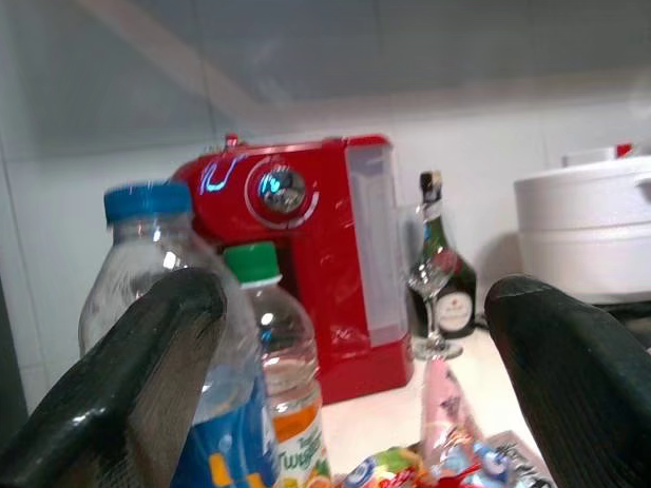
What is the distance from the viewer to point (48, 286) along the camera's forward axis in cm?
57.3

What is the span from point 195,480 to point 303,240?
329 millimetres

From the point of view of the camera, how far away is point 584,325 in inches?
2.72

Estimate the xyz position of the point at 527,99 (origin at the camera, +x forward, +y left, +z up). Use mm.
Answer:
(806, -376, 270)

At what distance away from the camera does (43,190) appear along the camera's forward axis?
0.570m

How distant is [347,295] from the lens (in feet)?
1.507

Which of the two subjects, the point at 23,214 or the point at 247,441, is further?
the point at 23,214

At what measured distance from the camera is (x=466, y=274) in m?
0.614

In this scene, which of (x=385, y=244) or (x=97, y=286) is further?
(x=385, y=244)

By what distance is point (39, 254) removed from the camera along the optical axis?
1.871ft

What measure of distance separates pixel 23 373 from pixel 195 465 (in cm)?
57.4

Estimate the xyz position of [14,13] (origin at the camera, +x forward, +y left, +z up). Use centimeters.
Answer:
(55.3, 39.9, 29.7)

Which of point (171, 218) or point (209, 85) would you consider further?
point (209, 85)

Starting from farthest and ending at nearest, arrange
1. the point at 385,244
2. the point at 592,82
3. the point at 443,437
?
the point at 592,82 → the point at 385,244 → the point at 443,437

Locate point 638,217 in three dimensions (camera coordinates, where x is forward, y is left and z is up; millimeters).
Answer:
(497, -361, 30)

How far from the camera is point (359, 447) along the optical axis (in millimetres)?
365

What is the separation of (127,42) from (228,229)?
354mm

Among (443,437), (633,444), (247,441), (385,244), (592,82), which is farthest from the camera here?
(592,82)

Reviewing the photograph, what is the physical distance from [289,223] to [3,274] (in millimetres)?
406

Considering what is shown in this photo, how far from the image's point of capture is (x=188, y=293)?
0.264 ft

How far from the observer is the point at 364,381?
1.523 feet

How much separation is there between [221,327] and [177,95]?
0.591 metres

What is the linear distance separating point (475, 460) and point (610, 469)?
0.495 ft
